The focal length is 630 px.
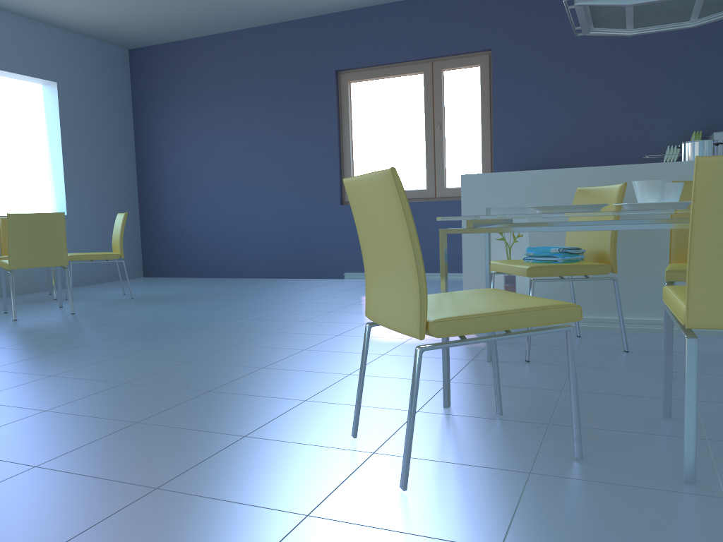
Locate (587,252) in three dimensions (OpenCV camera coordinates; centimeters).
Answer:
(98, -8, 273)

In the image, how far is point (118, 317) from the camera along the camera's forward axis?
4048 mm

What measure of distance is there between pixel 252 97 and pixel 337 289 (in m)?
2.35

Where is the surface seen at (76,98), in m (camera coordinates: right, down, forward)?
(-2.82, -1.71, 6.20)

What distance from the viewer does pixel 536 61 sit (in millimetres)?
5170

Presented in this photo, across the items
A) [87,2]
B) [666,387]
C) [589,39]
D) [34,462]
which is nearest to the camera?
[34,462]

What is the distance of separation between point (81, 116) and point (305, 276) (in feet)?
9.03

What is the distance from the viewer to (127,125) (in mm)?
6822

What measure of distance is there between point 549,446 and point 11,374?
216 centimetres

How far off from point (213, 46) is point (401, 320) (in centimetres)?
577

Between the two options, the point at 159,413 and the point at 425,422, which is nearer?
the point at 425,422

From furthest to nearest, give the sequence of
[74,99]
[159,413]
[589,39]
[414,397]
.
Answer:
[74,99] > [589,39] > [159,413] > [414,397]

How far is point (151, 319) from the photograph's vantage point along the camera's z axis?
3941 mm

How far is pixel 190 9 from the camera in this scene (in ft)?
18.4

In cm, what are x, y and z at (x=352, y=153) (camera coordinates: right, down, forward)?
(-8, -112, 599)

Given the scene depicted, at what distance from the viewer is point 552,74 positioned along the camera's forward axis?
5.13 m

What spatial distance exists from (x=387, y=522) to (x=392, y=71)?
199 inches

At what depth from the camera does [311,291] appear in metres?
5.17

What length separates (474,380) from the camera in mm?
2250

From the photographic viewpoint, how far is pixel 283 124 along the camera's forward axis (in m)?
6.16

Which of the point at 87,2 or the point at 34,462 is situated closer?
the point at 34,462

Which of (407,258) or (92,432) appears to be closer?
(407,258)

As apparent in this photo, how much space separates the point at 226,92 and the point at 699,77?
427 centimetres
